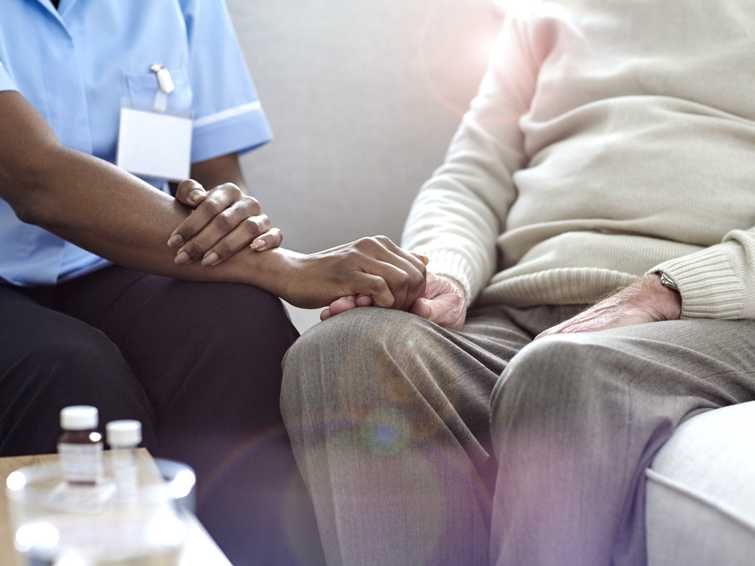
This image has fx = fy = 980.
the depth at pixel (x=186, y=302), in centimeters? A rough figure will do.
144 centimeters.

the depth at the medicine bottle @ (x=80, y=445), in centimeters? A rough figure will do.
96 centimeters.

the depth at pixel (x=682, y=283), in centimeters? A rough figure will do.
138 centimeters.

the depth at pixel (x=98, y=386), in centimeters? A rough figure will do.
128 centimeters.

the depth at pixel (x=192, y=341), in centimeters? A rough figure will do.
141 centimeters.

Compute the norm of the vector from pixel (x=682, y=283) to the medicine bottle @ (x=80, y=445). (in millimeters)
829 millimeters.

